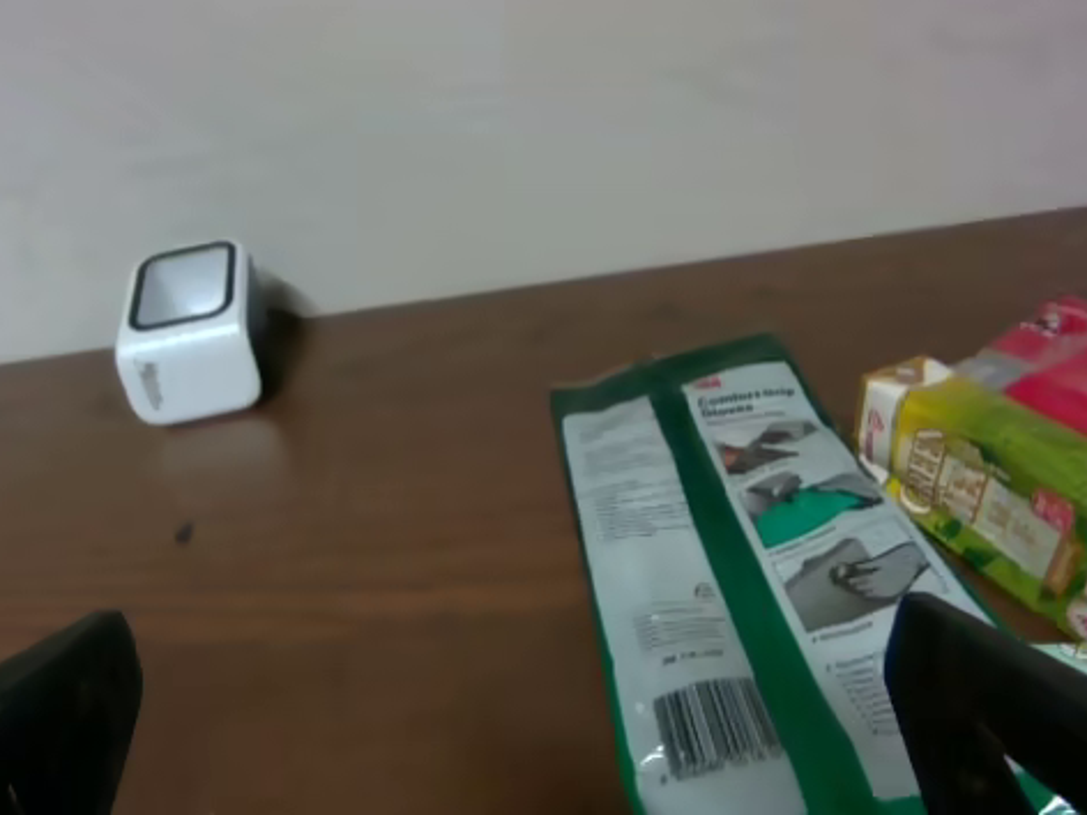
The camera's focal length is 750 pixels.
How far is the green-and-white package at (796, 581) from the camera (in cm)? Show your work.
Actual size ≈ 12.7 cm
Opposite edges: (600, 619), (935, 555)
Apparent size = √((935 − 600)² + (619 − 555)²) = 341 px
Depth = focal length × actual size / apparent size = 750 × 12.7 / 341 = 27.9 cm
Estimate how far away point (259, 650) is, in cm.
32.6
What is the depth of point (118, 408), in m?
0.547
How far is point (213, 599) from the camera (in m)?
0.360
